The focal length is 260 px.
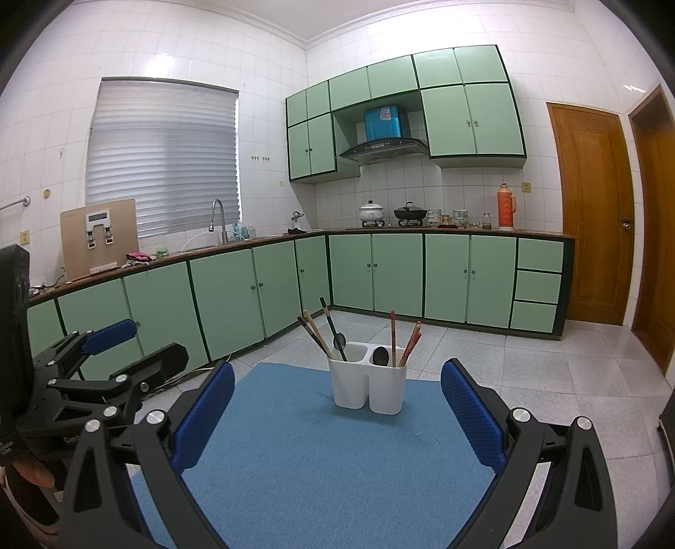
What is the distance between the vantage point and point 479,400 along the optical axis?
0.274 ft

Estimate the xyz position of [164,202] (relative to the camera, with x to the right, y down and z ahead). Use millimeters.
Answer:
(-1368, -669, 1625)

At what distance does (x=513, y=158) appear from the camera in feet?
4.852

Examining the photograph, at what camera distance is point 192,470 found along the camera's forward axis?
12.43 inches

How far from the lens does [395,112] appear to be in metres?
1.984

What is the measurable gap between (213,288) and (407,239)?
1503 mm

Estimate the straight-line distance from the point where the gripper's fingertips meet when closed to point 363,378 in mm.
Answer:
368

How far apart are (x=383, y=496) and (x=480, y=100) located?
232.3 cm

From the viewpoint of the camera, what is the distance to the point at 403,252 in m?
2.069

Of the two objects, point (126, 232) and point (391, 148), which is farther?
point (391, 148)

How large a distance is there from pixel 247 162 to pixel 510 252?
2.437 metres

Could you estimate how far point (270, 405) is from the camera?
0.521 m

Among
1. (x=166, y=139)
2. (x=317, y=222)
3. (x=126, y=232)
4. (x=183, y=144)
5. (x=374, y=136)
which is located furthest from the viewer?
(x=317, y=222)

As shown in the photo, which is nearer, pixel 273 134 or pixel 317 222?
pixel 273 134

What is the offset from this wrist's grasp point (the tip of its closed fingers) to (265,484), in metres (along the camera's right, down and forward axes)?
(-0.117, 0.277, 0.184)

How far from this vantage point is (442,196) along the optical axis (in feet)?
7.356

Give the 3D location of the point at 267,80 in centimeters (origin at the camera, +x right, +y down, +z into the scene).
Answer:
(-80.9, -236.3, 218.0)

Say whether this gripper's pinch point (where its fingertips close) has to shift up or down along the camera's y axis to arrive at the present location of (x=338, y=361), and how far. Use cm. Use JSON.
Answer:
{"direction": "down", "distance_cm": 10.0}

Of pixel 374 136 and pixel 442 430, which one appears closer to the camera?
pixel 442 430

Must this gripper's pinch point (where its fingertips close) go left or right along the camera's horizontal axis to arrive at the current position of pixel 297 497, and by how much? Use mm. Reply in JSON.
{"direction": "left", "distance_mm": 62}

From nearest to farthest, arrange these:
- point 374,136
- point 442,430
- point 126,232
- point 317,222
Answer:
point 442,430 < point 126,232 < point 374,136 < point 317,222

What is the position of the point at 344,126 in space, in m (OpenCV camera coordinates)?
(0.064, -1.702, 2.360)

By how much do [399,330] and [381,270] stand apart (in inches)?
21.41

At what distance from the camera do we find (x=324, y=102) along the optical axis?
2.171m

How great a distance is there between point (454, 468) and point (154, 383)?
0.429 meters

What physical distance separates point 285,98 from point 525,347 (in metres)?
3.478

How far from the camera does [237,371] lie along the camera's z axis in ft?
5.096
